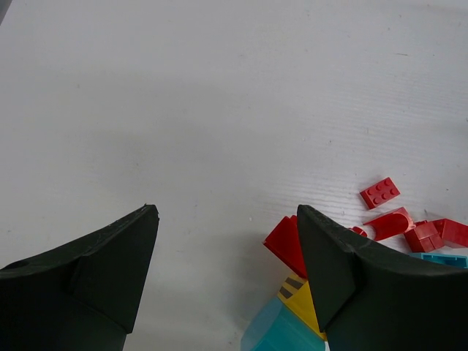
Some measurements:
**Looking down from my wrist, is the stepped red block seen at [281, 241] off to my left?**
No

